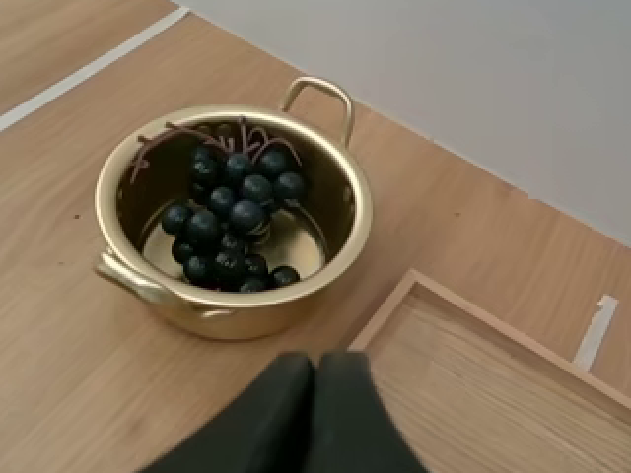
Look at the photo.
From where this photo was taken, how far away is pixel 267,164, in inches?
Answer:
Estimated at 20.6 inches.
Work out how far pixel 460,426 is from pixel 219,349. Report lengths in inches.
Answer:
6.1 inches
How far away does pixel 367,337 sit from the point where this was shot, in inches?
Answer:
18.9 inches.
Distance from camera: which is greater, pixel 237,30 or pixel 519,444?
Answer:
Pixel 237,30, it's more distant.
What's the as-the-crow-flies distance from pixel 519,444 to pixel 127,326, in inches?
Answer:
I get 9.8 inches.
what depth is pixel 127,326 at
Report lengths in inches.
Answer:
It's 19.3 inches away.
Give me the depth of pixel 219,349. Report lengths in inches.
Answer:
Estimated at 19.2 inches.
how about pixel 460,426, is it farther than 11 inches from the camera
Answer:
yep
